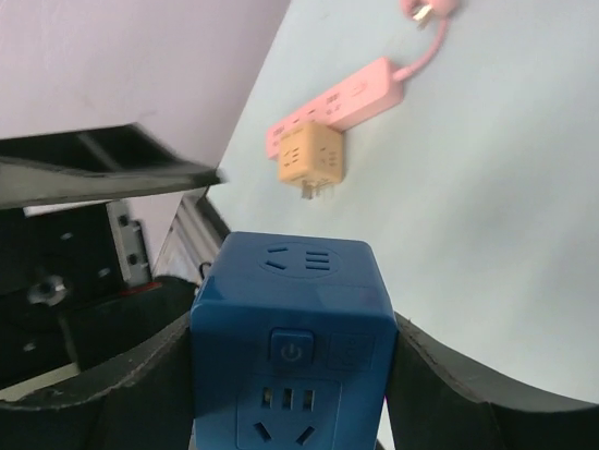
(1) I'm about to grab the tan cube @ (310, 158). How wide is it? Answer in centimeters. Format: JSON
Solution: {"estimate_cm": 7.6}
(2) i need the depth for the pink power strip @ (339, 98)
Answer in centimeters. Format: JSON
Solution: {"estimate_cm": 45.6}
